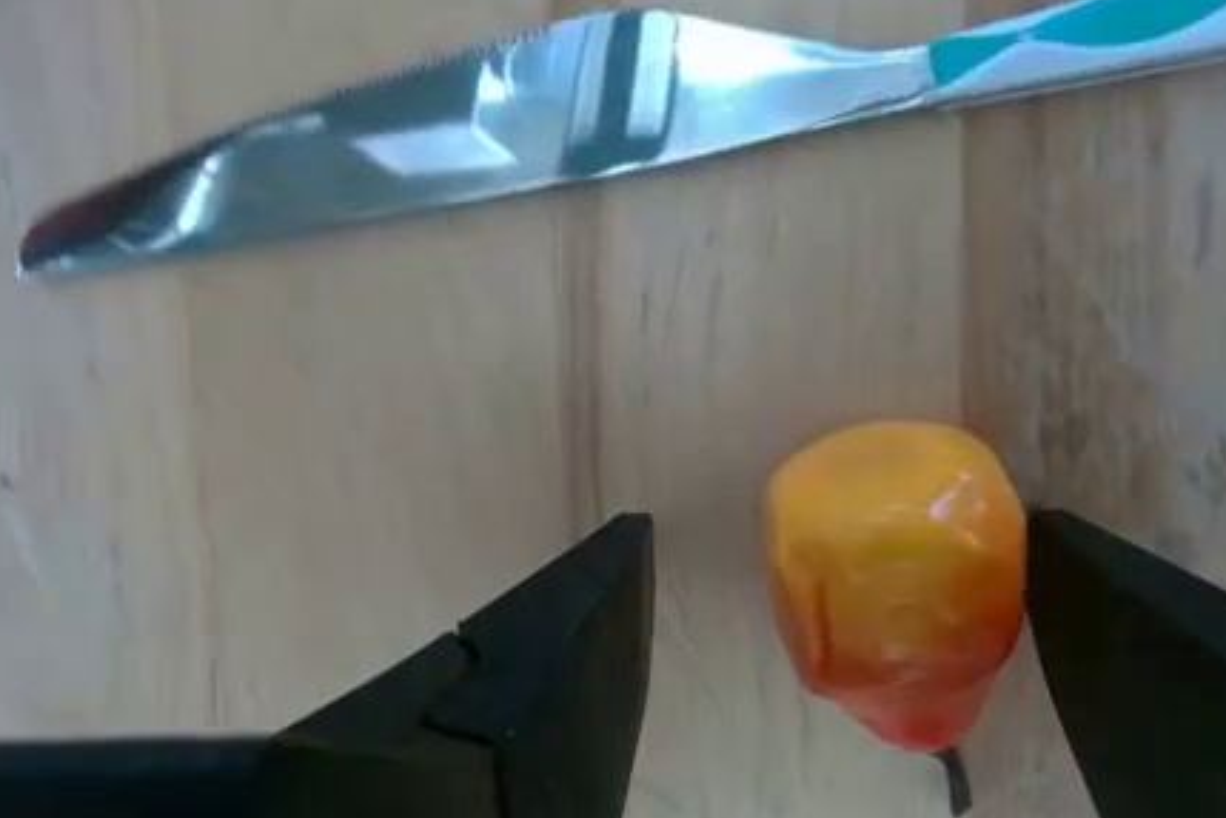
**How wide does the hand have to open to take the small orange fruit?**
approx. 0.025m

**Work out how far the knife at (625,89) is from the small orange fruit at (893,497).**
approx. 0.053m

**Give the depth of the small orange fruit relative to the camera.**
approx. 0.091m

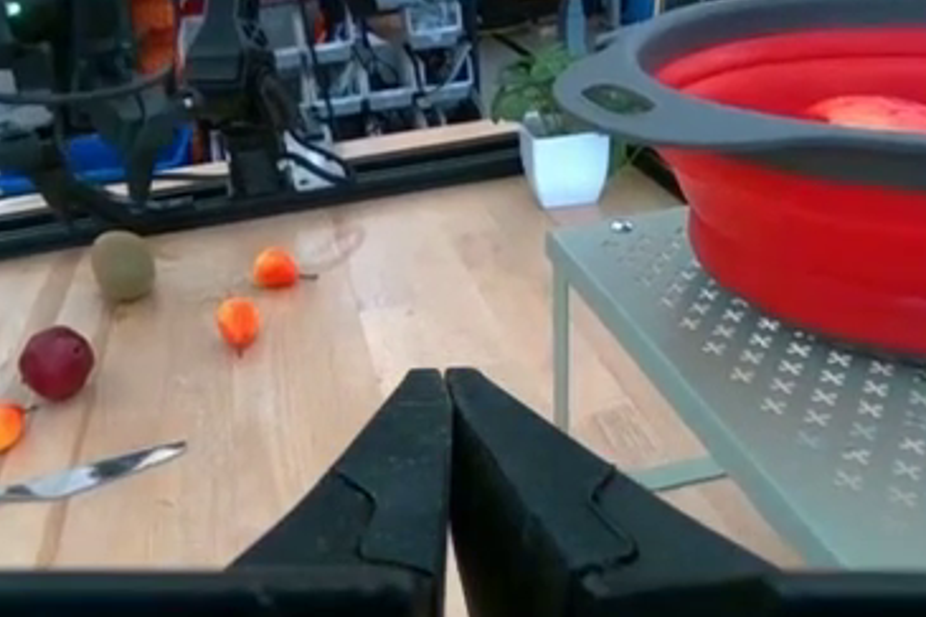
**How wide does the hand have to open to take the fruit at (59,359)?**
approx. 0.045m

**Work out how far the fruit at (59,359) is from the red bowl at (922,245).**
approx. 0.486m

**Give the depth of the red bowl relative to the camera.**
approx. 0.206m

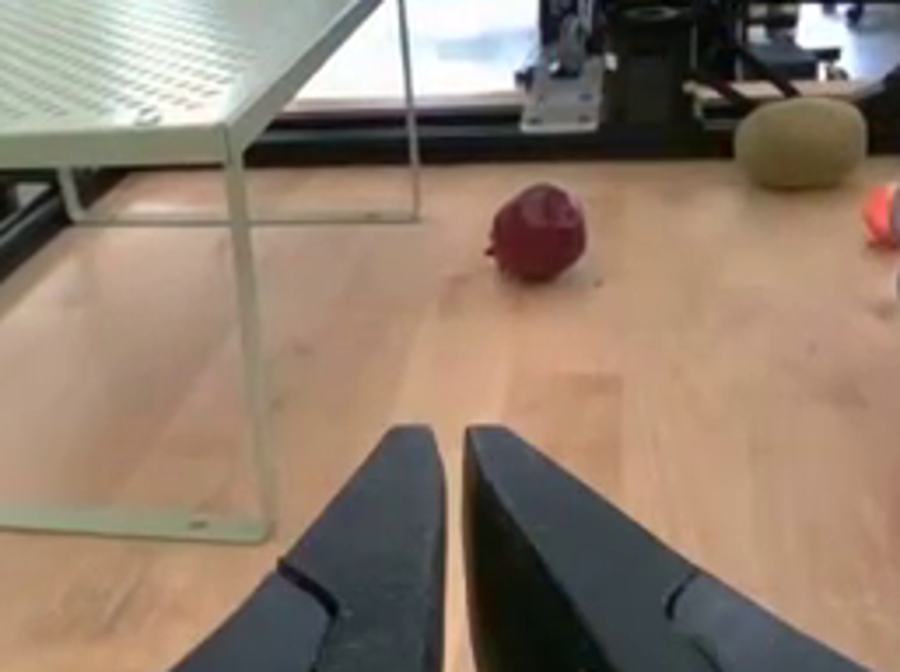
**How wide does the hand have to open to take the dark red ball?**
approx. 0.046m

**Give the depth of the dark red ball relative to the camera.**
approx. 0.559m

